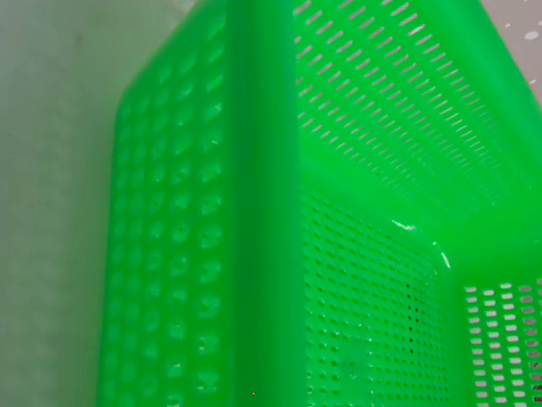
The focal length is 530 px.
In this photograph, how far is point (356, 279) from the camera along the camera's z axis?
0.278 m

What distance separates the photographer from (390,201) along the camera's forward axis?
30.7cm

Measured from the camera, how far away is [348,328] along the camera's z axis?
260 millimetres

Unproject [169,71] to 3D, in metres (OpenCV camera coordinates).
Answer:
(-0.029, -0.034, 0.157)

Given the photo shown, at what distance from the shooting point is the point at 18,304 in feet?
0.491

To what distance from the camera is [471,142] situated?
27.8cm

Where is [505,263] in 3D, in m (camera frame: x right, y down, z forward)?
(0.143, 0.036, 0.329)

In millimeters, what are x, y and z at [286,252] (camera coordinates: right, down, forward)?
(2, 8, 90)

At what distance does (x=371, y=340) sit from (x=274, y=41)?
0.204 meters

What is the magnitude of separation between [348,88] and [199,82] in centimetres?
9.9

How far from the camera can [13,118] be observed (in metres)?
0.163

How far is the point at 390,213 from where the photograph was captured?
31.5cm

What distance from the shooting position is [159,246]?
0.142 metres

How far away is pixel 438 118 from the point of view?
257mm

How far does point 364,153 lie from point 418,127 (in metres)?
0.027

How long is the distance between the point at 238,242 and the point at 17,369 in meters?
0.093

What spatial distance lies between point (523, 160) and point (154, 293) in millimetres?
230
